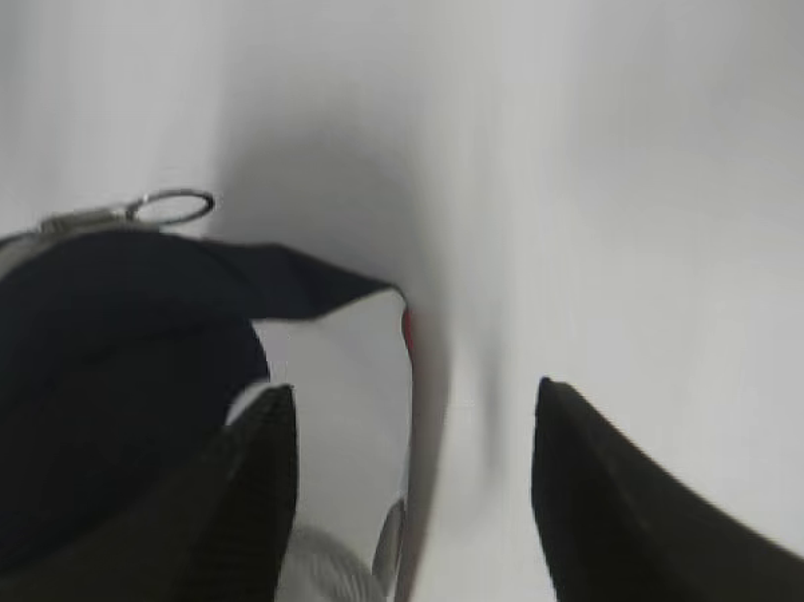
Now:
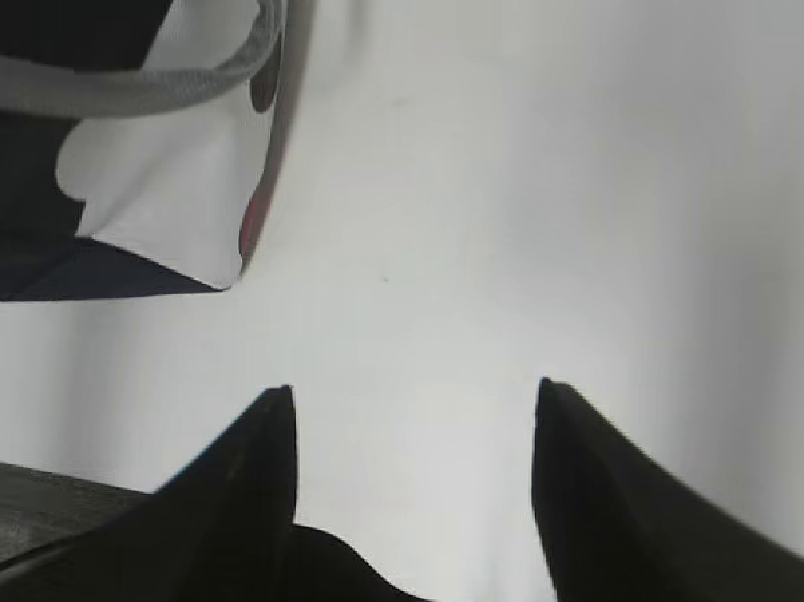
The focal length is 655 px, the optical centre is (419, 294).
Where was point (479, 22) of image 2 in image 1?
hidden
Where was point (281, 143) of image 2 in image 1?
[405, 578]
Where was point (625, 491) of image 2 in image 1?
on the gripper
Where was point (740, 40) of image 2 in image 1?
out of view
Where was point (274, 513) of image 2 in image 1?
on the gripper
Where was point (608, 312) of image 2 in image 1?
out of view
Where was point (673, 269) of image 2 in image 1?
out of view
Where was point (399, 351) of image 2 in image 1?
out of view
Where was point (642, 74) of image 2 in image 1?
out of view
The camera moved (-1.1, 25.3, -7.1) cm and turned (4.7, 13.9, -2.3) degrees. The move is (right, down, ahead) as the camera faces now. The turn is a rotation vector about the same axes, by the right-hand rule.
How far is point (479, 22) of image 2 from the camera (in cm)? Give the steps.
Match in image 1: hidden, so can't triangulate
Depth ≈ 35.3 cm
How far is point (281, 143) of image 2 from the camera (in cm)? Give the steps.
Match in image 1: (405, 578)
Lens distortion: small
With the camera's turn undone = (405, 578) rotated by (-4.7, -13.9, 2.3) degrees = (224, 653)
Disparity in y = 653 − 143 = 510 px
Pixels from centre = 653 − 294 = 359 px
Depth = (focal length × move down − pixels from centre × move ahead) / disparity = (655 × 25.3 − 359 × (-7.1)) / 510 = (16571.5 − (-2548.9)) / 510 = 19120.4 / 510 = 37.5 cm
